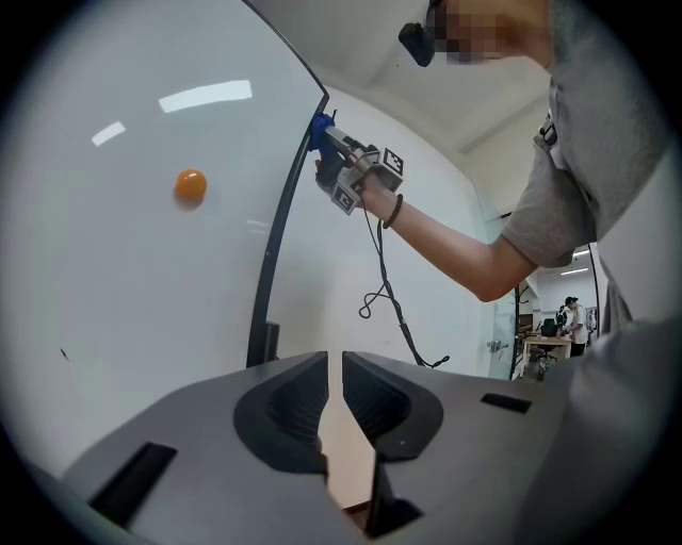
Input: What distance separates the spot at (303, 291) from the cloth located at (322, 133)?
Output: about 16.5 inches
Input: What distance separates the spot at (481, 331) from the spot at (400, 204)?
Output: about 50.1 inches
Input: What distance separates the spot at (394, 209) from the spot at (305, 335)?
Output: about 16.6 inches
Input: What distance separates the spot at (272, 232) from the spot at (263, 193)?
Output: about 2.2 inches
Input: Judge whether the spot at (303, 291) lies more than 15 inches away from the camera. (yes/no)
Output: yes
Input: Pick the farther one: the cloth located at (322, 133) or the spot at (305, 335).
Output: the spot at (305, 335)
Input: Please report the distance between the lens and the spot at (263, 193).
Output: about 7.6 inches
